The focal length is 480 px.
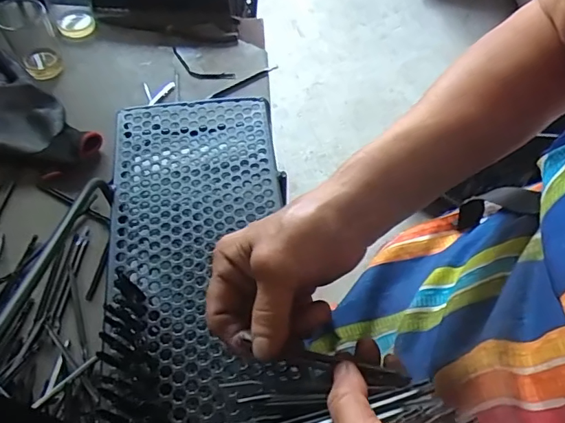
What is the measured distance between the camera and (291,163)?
4.035ft

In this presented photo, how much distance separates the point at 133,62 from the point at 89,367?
39.5 centimetres

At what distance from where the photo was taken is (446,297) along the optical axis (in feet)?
1.28

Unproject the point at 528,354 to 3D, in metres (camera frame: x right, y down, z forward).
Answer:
(0.137, 0.080, 0.270)

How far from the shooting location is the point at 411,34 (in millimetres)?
1554

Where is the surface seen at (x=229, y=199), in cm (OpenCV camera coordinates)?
(-4.5, -1.0, 41.6)

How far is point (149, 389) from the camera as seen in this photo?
0.33 m

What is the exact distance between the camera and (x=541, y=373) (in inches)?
10.10

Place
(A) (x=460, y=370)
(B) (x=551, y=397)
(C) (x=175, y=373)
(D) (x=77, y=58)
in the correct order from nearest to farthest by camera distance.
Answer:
(B) (x=551, y=397) < (A) (x=460, y=370) < (C) (x=175, y=373) < (D) (x=77, y=58)

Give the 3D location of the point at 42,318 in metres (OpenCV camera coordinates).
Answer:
(-0.218, 0.097, 0.438)

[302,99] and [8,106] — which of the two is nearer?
[8,106]

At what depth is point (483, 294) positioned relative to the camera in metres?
0.34

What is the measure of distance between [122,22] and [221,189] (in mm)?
393

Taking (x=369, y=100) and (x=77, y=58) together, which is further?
(x=369, y=100)

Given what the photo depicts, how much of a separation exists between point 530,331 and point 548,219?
2.97 inches

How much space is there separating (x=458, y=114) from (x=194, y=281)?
8.83 inches

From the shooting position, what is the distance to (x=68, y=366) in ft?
1.34

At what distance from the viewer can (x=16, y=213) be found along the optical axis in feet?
1.63

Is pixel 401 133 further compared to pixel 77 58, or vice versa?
pixel 77 58

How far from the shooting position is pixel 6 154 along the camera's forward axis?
521 millimetres

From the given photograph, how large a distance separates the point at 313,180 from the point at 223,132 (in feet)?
2.51

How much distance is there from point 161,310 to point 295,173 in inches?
34.71

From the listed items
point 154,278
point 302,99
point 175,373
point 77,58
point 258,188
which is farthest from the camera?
point 302,99
